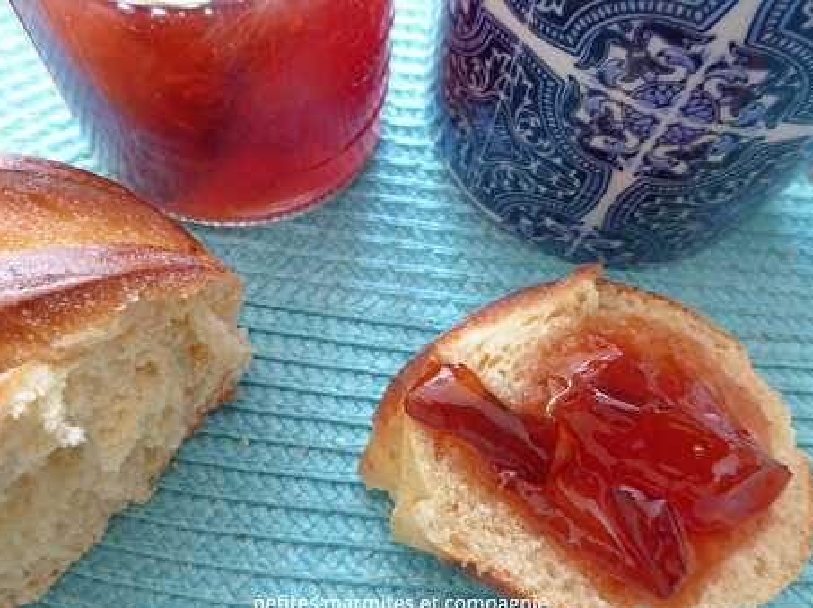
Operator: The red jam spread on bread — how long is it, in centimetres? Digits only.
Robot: 7.5
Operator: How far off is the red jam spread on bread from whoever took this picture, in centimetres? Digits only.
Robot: 27.3
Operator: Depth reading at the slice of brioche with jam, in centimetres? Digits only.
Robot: 27.8
